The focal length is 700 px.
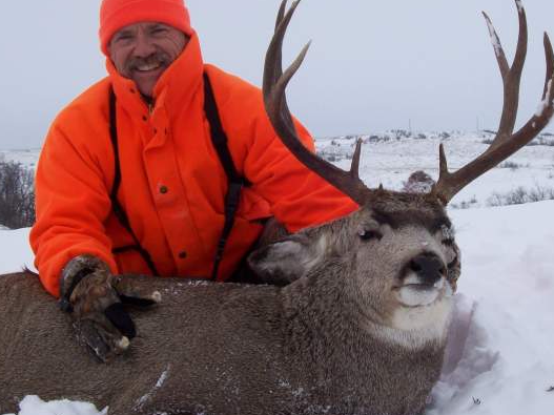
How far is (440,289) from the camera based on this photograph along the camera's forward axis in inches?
116

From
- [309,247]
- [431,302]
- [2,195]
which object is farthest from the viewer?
[2,195]

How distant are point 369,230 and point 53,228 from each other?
1.67 m

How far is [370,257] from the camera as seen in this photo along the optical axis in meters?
3.16

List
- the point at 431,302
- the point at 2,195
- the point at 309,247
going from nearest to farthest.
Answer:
the point at 431,302, the point at 309,247, the point at 2,195

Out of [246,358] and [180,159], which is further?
[180,159]

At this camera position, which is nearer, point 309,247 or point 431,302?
point 431,302

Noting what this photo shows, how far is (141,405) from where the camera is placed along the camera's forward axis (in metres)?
3.08

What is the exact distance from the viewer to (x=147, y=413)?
3.05 metres

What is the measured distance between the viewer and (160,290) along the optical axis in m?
3.63

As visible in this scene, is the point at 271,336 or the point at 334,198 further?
the point at 334,198

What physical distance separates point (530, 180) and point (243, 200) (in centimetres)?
1495

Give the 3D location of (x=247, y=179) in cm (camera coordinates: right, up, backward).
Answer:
(-18, 17, -430)

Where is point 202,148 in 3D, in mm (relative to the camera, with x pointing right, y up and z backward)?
(-435, 346, -4129)

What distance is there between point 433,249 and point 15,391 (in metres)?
2.04

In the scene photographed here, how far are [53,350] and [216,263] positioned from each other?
1218mm

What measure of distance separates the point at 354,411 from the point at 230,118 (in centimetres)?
192

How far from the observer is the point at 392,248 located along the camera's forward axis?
10.0 feet

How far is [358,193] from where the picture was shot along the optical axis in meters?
3.43

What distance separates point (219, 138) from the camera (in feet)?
13.7

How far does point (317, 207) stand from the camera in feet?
13.4

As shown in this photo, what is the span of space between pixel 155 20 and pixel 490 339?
271 cm

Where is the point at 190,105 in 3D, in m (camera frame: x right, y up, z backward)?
(-0.51, 0.61, -4.19)
